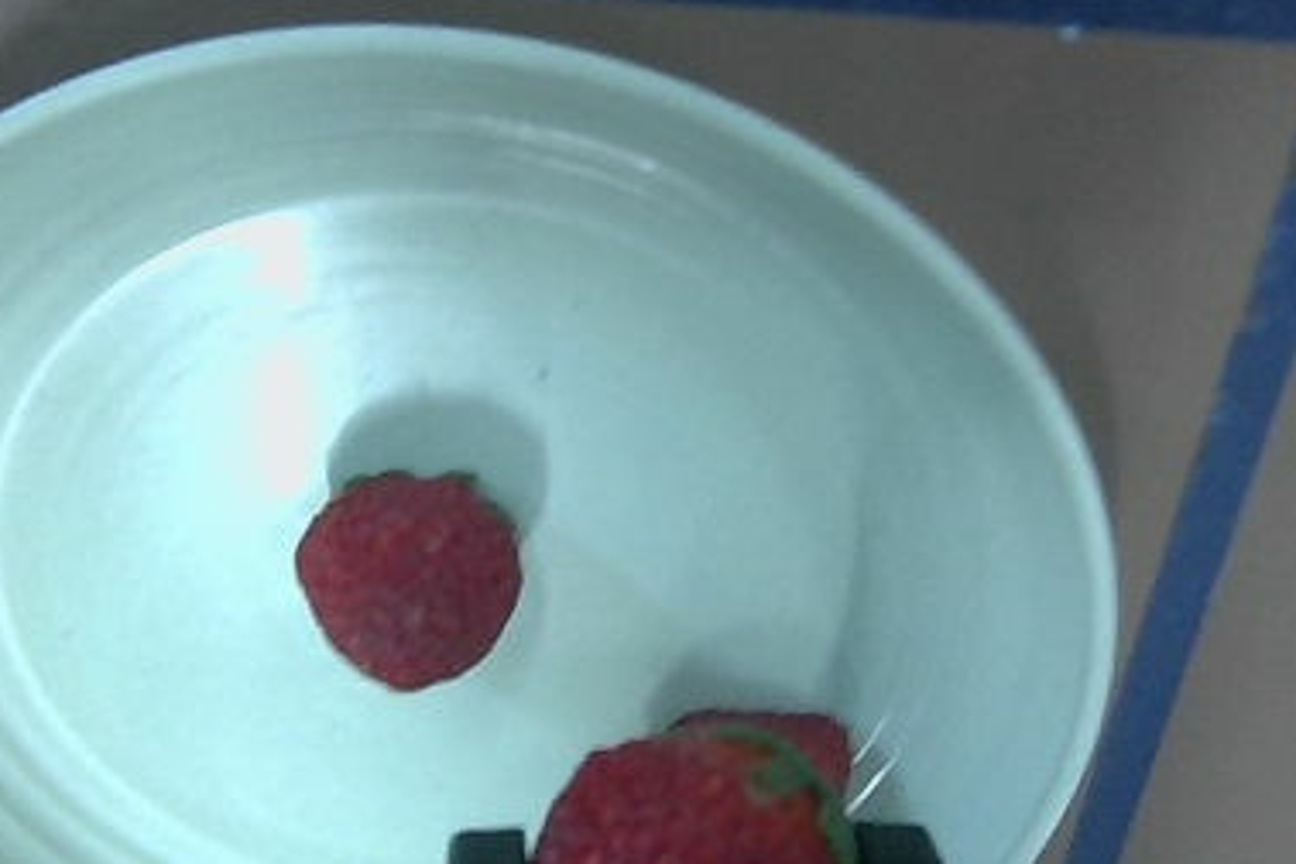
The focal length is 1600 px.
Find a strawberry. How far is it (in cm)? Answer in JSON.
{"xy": [409, 560], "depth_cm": 21.4}
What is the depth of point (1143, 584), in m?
0.25
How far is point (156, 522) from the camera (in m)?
0.24
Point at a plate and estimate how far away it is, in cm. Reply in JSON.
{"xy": [53, 413], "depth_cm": 22.4}
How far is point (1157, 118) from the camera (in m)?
0.21
